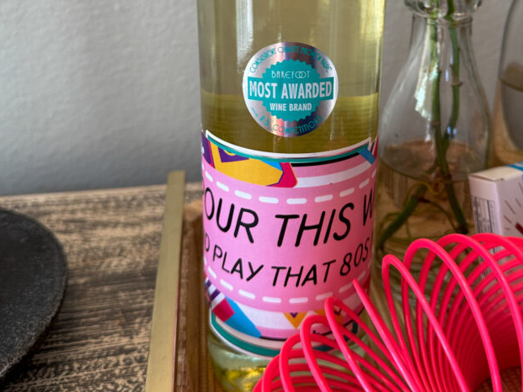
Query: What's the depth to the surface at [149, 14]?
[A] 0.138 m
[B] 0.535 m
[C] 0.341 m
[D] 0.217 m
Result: [B] 0.535 m
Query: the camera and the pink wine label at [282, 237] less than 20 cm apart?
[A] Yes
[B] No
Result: [B] No
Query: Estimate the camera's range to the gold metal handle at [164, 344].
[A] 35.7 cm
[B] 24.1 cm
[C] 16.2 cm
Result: [A] 35.7 cm
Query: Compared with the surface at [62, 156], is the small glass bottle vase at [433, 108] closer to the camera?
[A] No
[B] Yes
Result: [B] Yes
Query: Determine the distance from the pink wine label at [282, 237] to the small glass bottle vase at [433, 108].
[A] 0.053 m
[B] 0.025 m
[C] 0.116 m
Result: [C] 0.116 m
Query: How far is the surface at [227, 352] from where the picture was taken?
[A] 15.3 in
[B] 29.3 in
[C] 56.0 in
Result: [A] 15.3 in
